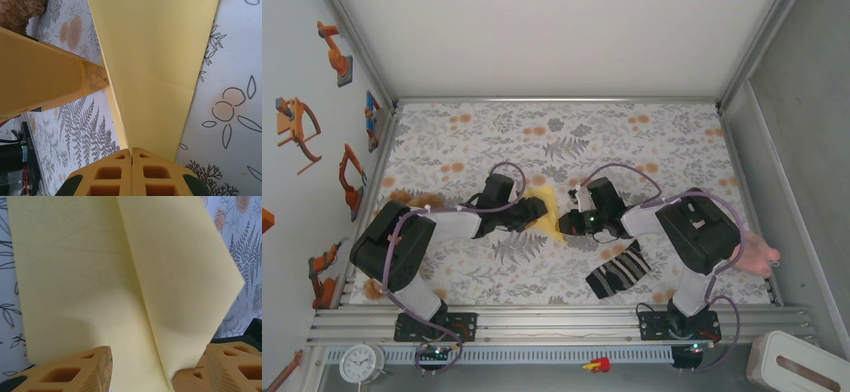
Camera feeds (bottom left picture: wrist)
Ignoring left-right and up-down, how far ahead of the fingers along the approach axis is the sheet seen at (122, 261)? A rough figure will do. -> about 29 mm
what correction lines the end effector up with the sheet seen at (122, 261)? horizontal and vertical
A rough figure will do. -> left 19 mm, up 36 mm
